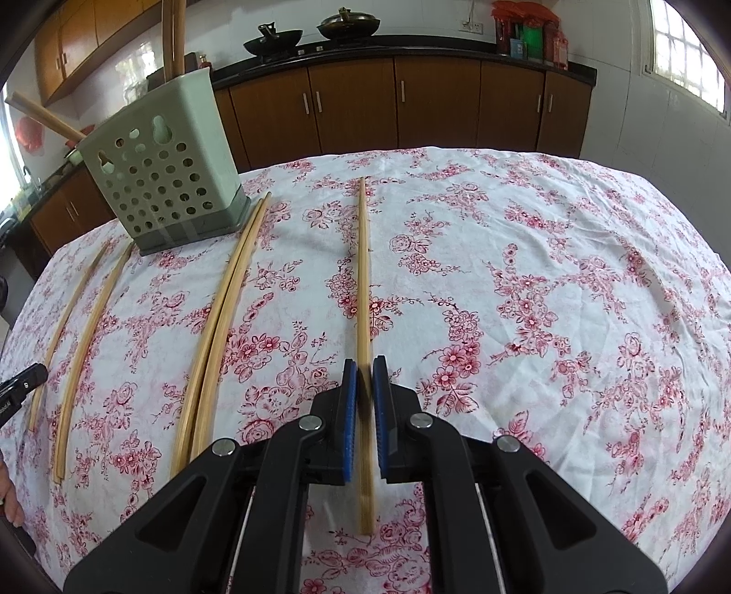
nearer to lens (point (357, 138) / point (523, 342)): point (523, 342)
point (185, 165) depth from viewpoint (cm): 16.6
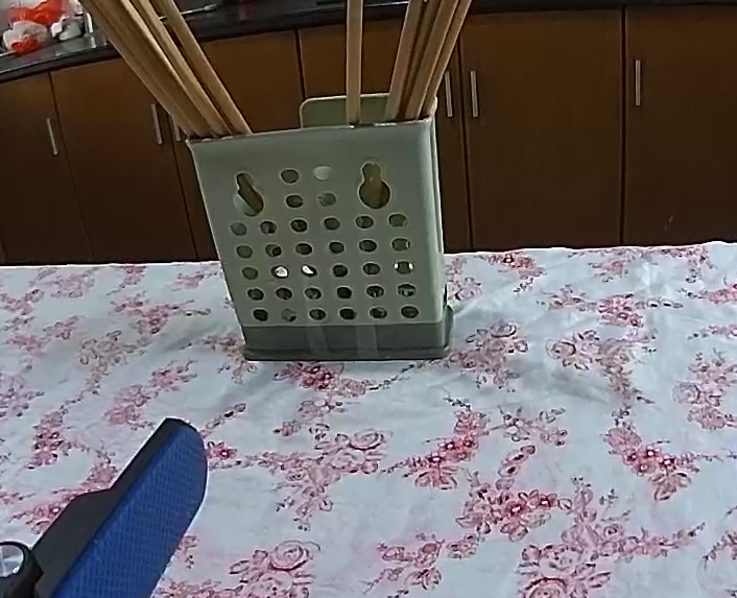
nearer to lens (point (500, 516) / point (319, 287)): point (500, 516)
point (422, 8) depth from viewpoint (cm): 26.2
